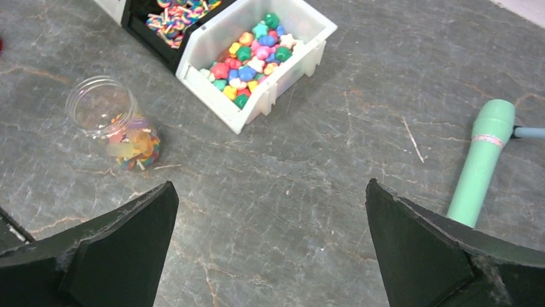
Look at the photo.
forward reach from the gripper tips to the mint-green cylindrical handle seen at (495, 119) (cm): 22.0
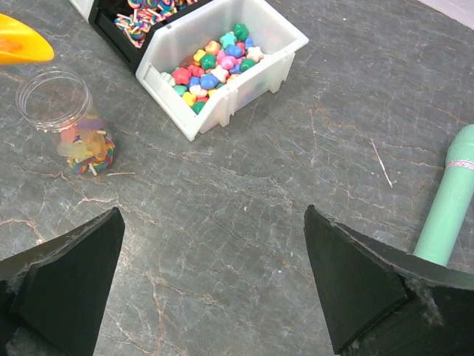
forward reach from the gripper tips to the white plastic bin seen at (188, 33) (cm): 31.3
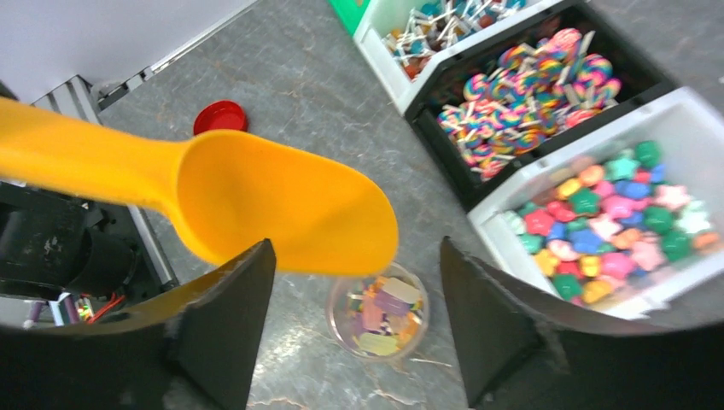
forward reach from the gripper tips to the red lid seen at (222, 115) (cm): 28.5
